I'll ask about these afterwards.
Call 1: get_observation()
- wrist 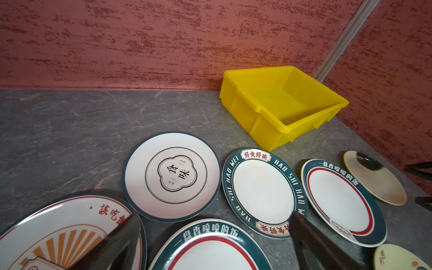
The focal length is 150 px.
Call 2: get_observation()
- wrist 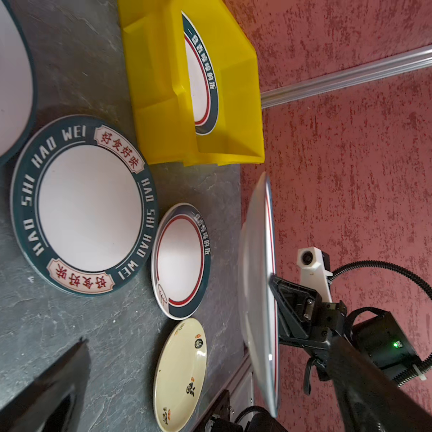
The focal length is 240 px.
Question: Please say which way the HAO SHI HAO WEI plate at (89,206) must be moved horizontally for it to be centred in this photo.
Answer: right

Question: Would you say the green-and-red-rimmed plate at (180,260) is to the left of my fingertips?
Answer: yes

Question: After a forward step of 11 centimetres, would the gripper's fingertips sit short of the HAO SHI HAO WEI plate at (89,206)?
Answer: yes

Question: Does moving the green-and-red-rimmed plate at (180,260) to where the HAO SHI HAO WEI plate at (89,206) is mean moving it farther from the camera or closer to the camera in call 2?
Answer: closer

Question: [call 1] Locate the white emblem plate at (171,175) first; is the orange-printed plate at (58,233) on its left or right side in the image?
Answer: left

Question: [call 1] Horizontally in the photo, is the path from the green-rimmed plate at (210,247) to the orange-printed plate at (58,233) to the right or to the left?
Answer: left

